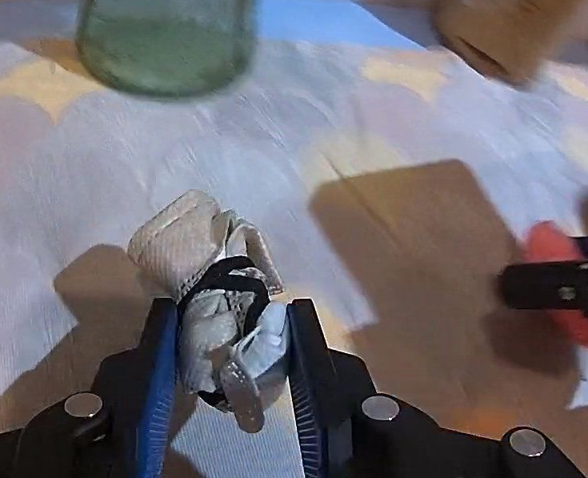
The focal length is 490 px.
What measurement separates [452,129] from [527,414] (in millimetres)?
152

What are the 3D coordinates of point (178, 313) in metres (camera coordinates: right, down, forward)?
(-0.027, 0.018, 0.114)

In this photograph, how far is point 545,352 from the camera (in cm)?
20.0

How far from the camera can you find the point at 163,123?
198 millimetres

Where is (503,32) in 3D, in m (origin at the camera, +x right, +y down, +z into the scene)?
(0.143, -0.131, 0.285)

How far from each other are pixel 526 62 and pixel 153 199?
0.268m

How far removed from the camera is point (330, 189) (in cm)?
20.7

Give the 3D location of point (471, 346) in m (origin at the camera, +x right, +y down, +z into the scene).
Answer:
(0.073, 0.045, 0.190)

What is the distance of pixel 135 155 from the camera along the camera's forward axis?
0.185 m

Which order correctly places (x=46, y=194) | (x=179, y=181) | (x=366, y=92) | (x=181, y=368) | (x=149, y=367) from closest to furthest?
(x=149, y=367) → (x=181, y=368) → (x=46, y=194) → (x=179, y=181) → (x=366, y=92)

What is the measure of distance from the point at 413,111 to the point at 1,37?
220mm

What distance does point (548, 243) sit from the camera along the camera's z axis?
0.666 ft

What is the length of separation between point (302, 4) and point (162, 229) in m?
0.226

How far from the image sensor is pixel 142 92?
20.6 cm

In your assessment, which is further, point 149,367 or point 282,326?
point 282,326

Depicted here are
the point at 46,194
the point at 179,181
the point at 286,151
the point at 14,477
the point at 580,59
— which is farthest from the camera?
the point at 580,59

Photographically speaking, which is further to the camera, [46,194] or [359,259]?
[359,259]

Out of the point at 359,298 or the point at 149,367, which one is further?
the point at 359,298

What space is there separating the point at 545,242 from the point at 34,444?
0.211 m

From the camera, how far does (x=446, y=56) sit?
305mm

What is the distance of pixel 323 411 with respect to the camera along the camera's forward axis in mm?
83

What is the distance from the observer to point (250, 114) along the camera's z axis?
0.709 feet

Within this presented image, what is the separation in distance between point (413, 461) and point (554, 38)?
0.314 m
